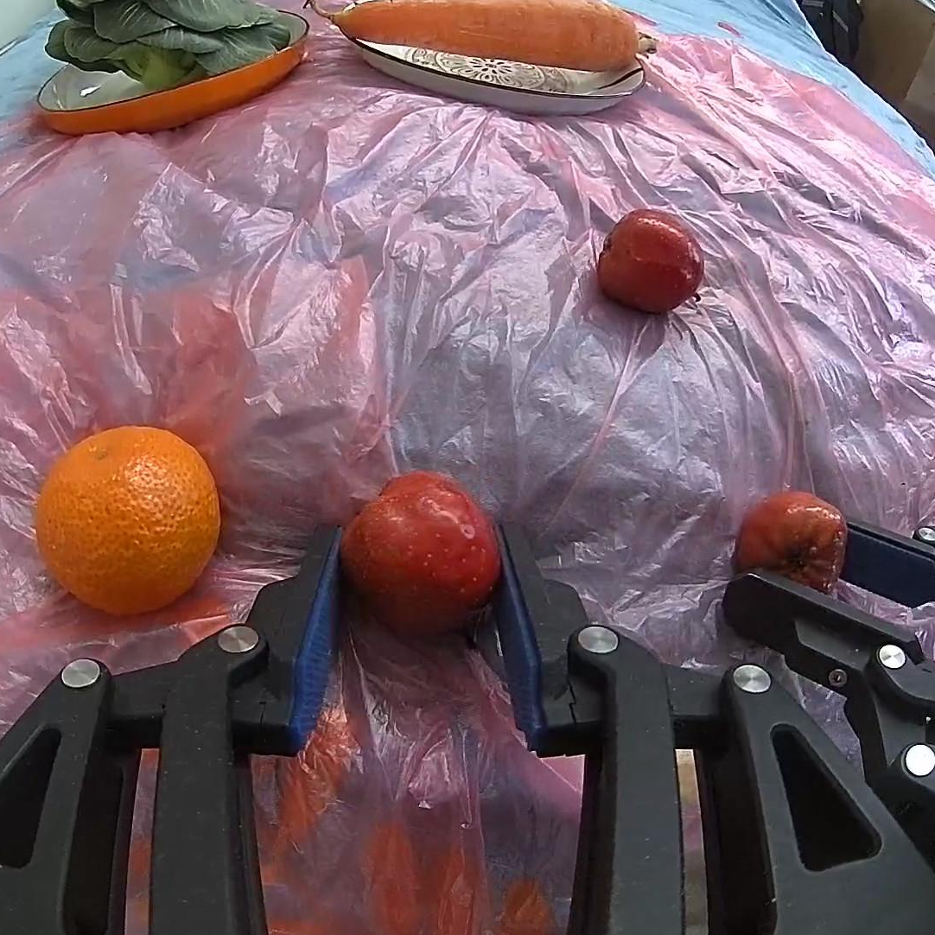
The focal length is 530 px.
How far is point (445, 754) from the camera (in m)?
0.09
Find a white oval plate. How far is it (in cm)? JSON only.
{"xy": [497, 82], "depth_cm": 22.9}
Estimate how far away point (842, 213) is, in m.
0.21
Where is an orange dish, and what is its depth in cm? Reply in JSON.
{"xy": [82, 117], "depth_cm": 19.9}
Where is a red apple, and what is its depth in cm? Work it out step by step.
Pixel: (422, 553)
Opposite edges: (367, 502), (478, 610)
Size in pixels = sqrt((478 - 367)**2 + (610 - 502)**2) = 155 px
Physical size ~ 3.1 cm
Depth = focal length * physical size / size in pixels = 530 * 3.1 / 155 = 10.6 cm
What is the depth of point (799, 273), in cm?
17.5
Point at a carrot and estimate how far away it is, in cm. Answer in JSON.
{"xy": [487, 26], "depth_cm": 23.4}
